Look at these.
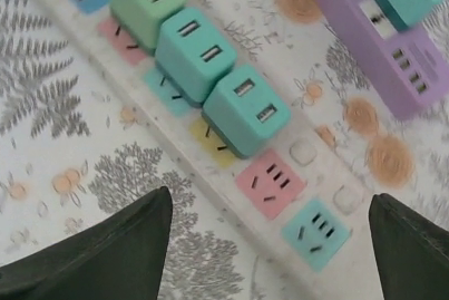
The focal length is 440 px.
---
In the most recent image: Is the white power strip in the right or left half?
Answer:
right
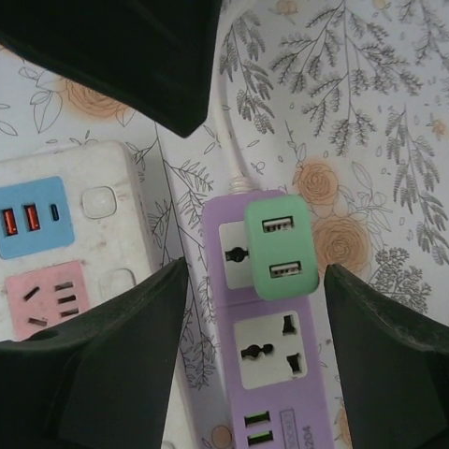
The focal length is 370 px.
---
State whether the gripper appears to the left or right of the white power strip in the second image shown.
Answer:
right
